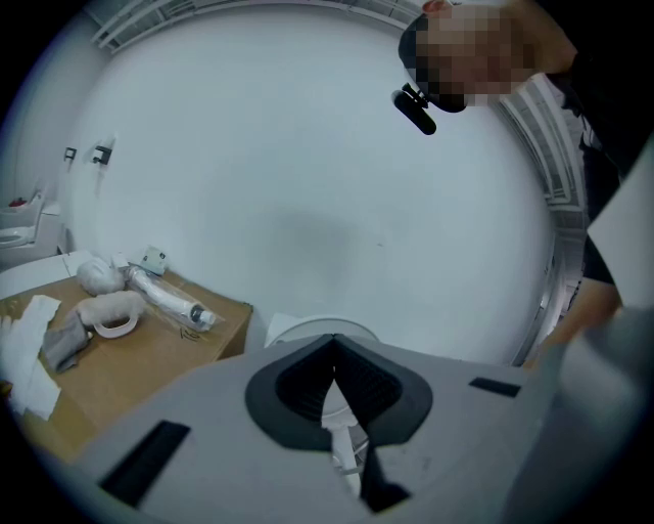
From where this photo was taken, how far away is the surface at (403, 192) in millimeters?

About 559 mm

Depth-wise, the surface at (394, 272) or the surface at (238, 337): which comes first?

The surface at (238, 337)

Need to know the nearer one: the surface at (446, 282) or the surface at (311, 122).

The surface at (311, 122)

Next, the distance between the surface at (394, 272) and the surface at (238, 337). Measure in millimeters.

About 622 mm

